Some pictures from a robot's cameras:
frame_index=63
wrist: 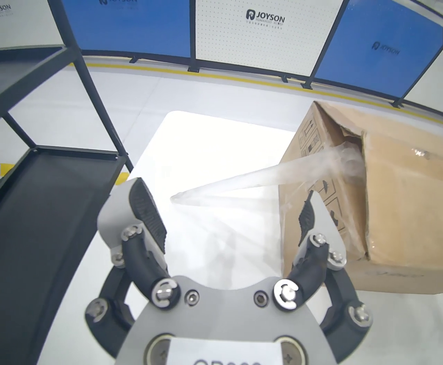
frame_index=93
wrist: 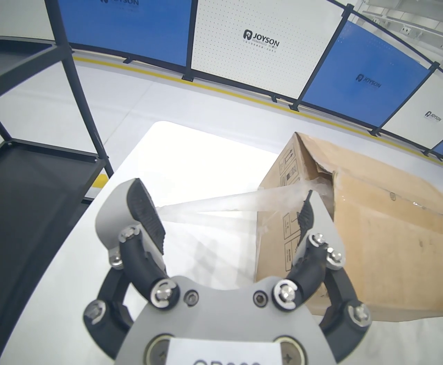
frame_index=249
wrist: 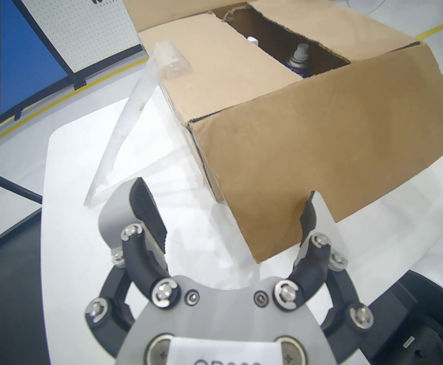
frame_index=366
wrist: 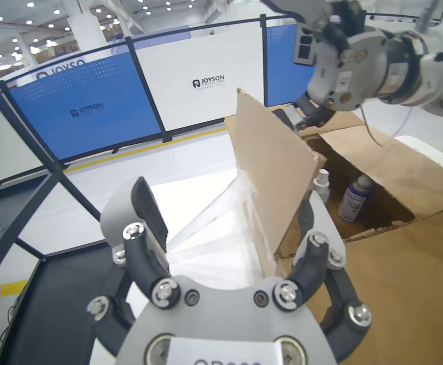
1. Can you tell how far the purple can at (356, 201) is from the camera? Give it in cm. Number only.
30.7
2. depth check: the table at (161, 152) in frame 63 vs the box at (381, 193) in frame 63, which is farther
table
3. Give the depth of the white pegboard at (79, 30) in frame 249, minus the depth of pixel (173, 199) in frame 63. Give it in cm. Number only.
106.7
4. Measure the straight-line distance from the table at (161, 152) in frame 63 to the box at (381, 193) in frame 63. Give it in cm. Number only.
37.2
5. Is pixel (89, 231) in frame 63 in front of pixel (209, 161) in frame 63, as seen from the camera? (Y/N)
N
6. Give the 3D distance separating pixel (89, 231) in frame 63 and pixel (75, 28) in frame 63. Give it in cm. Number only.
248.9
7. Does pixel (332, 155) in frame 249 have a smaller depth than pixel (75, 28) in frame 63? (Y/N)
Y
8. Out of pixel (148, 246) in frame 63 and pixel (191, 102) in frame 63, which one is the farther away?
pixel (191, 102) in frame 63
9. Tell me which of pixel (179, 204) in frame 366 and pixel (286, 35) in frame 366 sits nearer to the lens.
pixel (179, 204) in frame 366
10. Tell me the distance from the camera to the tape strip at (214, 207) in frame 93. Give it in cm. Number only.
23.8
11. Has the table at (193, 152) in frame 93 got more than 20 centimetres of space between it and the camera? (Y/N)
Y
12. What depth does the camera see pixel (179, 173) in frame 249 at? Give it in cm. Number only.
29.9
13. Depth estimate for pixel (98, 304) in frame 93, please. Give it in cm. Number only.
6.4
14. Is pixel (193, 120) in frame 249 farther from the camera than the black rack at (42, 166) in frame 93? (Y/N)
N
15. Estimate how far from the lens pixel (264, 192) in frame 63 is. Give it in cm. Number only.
34.1
